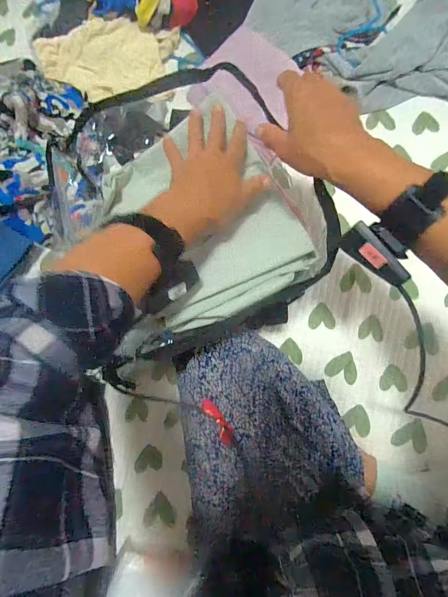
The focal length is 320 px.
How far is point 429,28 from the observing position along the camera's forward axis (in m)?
0.561

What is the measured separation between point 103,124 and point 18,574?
18.44 inches

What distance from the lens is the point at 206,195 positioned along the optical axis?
0.354m

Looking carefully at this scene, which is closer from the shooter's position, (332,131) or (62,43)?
(332,131)

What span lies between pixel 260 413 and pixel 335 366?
0.187 m

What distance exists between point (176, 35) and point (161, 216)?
1.790ft

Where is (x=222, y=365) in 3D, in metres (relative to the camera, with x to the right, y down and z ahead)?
(-0.002, 0.091, 0.441)

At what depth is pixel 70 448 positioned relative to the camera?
18.0cm

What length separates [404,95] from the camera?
58.3cm

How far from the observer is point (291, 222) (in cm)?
41.6

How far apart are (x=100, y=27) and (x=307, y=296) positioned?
631 millimetres

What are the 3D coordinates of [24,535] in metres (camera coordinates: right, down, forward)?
(-0.085, 0.101, 0.138)

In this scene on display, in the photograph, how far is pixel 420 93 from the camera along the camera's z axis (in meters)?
0.582

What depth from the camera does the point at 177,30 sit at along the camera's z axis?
0.643 m

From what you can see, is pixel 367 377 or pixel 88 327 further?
pixel 367 377

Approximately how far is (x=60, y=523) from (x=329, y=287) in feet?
1.615

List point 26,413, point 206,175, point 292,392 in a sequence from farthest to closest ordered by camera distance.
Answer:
point 292,392 → point 206,175 → point 26,413

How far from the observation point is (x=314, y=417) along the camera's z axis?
1.497 ft

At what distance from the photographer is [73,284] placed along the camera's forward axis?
21.7 centimetres

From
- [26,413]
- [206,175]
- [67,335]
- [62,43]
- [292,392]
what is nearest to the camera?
[26,413]

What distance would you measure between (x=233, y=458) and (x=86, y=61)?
2.449 ft

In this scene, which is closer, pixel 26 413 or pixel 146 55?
pixel 26 413

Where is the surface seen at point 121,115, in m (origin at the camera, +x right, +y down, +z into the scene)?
(-0.142, -0.253, 0.450)
